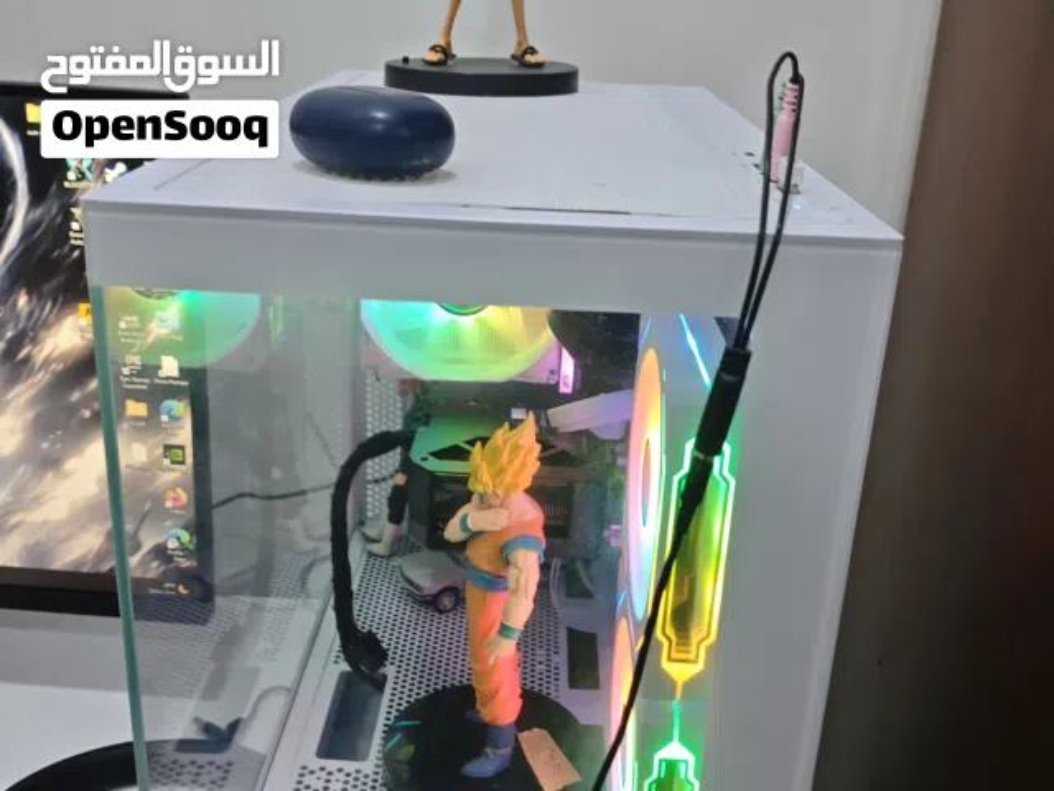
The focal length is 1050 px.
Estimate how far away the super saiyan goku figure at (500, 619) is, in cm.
50.6
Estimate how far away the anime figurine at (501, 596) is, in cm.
50.6
